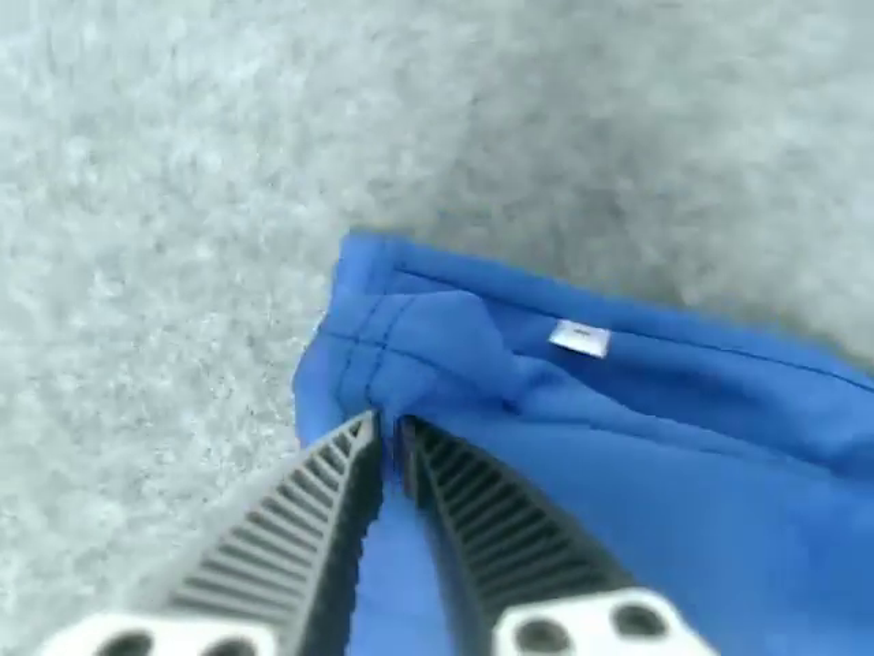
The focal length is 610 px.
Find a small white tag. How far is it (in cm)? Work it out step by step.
Pixel: (581, 338)
Endpoints: (553, 329), (608, 345)
Apparent span = √((608 - 553)² + (345 - 329)²) = 57 px
Physical span ≈ 1.5 cm
Distance from the camera = focal length × physical span / apparent span = 610 × 1.5 / 57 = 16.1 cm
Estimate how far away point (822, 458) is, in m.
0.155
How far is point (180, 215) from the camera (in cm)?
18.8
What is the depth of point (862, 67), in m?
0.179
